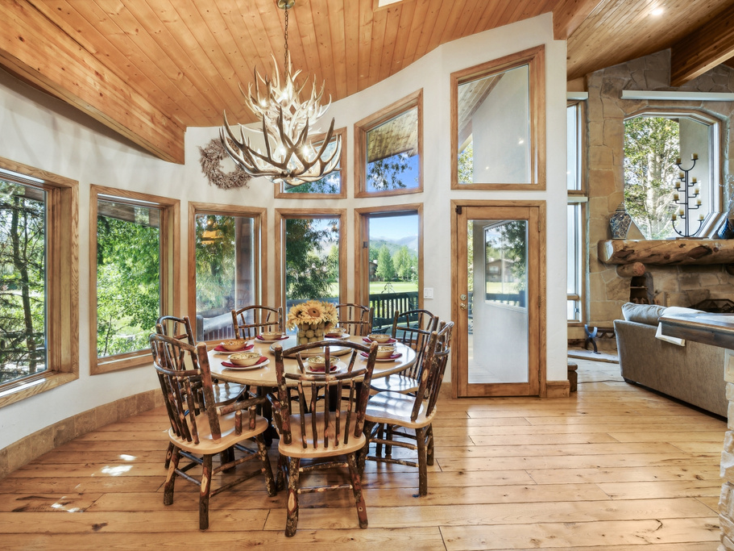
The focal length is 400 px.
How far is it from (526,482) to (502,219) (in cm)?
251

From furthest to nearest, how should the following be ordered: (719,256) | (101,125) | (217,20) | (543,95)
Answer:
(719,256) > (543,95) > (101,125) > (217,20)

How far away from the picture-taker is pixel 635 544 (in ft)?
6.25

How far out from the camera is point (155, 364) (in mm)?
2092

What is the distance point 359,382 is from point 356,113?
3248 millimetres

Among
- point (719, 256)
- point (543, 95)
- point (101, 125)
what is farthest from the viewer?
point (719, 256)

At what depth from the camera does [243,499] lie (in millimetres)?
2278

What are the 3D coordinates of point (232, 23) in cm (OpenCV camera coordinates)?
(-91, -170, 272)

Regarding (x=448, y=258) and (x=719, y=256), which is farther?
(x=719, y=256)

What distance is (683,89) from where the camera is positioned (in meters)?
7.18

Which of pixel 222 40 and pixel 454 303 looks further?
pixel 454 303

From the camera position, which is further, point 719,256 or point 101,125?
point 719,256

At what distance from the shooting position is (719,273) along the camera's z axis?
278 inches

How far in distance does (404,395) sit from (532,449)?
3.35ft

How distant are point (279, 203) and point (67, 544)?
3.51m

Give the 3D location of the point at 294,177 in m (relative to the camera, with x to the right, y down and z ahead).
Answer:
(-0.48, -0.65, 2.68)

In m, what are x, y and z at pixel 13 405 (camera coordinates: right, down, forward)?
(-2.30, 0.84, 2.60)

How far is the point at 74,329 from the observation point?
124 inches

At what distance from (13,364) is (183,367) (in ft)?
4.85

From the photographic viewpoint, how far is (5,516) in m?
2.10

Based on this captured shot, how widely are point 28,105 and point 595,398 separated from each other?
5.39m

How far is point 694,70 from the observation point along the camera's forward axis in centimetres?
658

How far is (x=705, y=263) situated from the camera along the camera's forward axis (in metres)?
6.83
